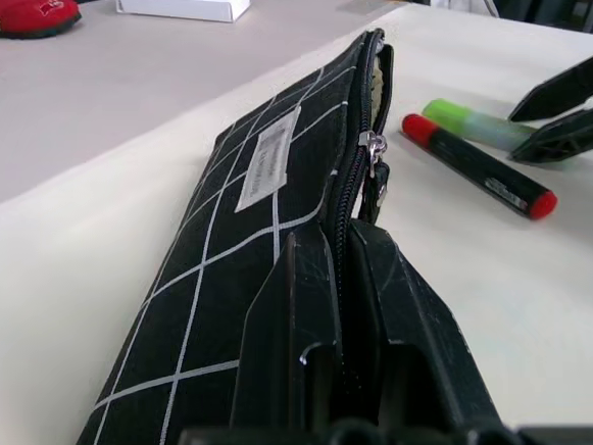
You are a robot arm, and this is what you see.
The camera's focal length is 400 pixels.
[INFO] depth of the spot at (x=415, y=180): 0.27 m
[INFO] the spot at (x=308, y=126) camera distance: 0.15 m
[INFO] the spot at (x=588, y=277) z distance from camera: 0.20 m
[INFO] nearest to cam (the spot at (x=436, y=167)|the spot at (x=305, y=215)): The spot at (x=305, y=215)
[INFO] depth reading for the spot at (x=304, y=239): 0.08 m
